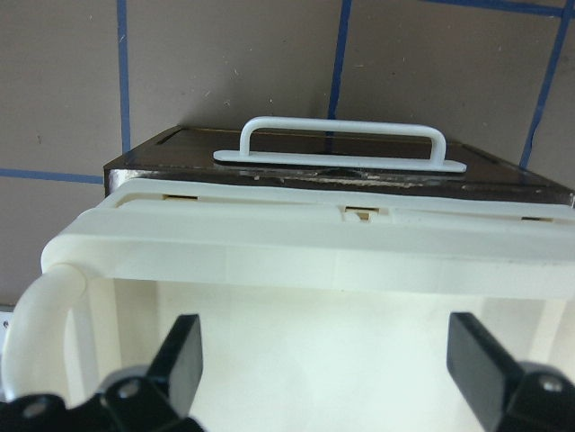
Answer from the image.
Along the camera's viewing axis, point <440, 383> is 31.5 cm out.
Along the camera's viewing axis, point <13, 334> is 17.0 cm out.
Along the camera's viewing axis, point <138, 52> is 46.5 cm out.
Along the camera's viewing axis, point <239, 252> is 20.3 cm out.
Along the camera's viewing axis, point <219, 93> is 48.1 cm out.
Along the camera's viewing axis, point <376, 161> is 34.1 cm out.
